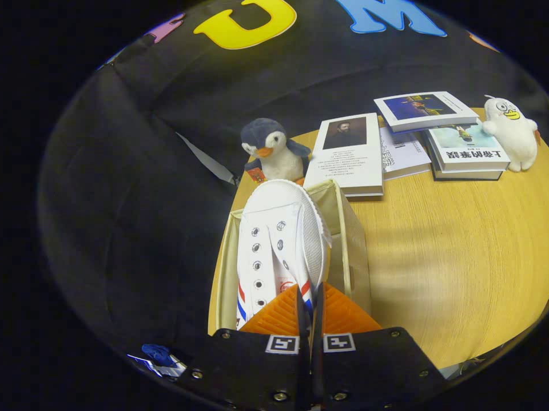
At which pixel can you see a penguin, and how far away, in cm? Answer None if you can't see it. x=273, y=150, 41 centimeters
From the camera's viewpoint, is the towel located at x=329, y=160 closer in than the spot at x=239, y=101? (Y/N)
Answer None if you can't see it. None
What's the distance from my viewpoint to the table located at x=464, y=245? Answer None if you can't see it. Close to 19 centimeters.
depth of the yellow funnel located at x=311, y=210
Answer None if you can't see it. None
